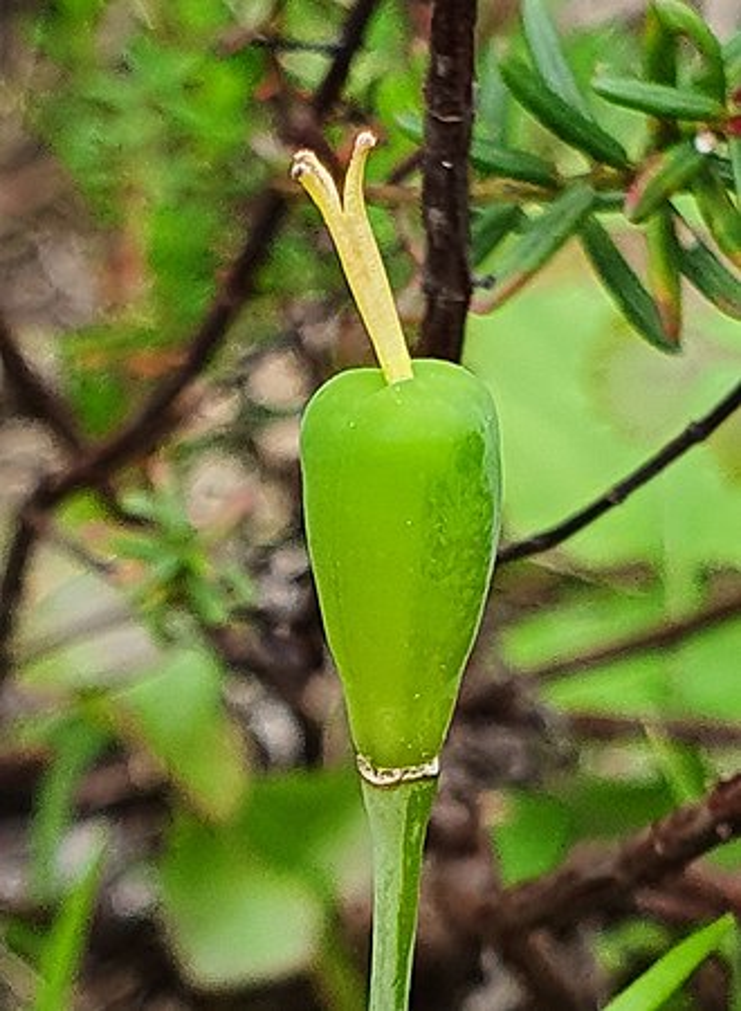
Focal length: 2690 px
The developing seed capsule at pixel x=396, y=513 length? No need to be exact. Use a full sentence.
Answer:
The longest measurement of the developing seed capsule at pixel x=396, y=513 is around 22 mm.
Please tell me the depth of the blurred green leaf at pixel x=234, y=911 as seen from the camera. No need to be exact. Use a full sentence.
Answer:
The blurred green leaf at pixel x=234, y=911 has a depth from the camera of 149 mm.
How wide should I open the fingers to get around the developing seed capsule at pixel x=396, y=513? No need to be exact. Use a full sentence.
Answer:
In reality, the developing seed capsule at pixel x=396, y=513 is 7 mm wide.
